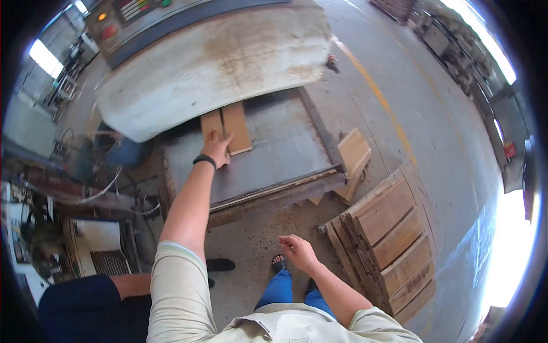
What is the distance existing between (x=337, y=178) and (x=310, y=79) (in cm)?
37.5

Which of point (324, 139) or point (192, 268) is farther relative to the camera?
point (324, 139)

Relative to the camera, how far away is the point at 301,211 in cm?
138.7

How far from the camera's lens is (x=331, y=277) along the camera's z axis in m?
0.427

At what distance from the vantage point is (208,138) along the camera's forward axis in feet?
1.909

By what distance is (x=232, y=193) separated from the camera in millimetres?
581

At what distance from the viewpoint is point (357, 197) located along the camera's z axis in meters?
1.386

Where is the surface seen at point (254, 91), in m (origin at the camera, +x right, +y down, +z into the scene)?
(-0.047, -0.301, 0.538)

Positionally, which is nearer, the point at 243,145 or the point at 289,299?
the point at 243,145

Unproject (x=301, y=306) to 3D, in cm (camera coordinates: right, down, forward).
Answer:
(12.7, 49.3, 55.6)

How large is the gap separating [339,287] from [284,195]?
34.6cm

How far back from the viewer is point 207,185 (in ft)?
1.367

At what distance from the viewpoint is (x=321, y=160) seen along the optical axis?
23.55 inches

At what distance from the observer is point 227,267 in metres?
1.308

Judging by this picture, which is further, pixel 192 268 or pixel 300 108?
pixel 300 108

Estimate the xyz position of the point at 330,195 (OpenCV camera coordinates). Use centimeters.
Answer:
(48.9, 11.7, 132.6)

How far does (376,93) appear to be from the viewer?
1.571 m

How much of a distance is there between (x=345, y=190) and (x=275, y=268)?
2.701 feet

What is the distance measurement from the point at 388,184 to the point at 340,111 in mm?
873

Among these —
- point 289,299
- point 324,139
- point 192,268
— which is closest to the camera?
point 192,268

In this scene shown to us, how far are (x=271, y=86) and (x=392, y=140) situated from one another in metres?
1.620

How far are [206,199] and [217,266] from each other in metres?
1.169

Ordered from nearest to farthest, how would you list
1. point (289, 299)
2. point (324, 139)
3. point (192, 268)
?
point (192, 268) < point (324, 139) < point (289, 299)
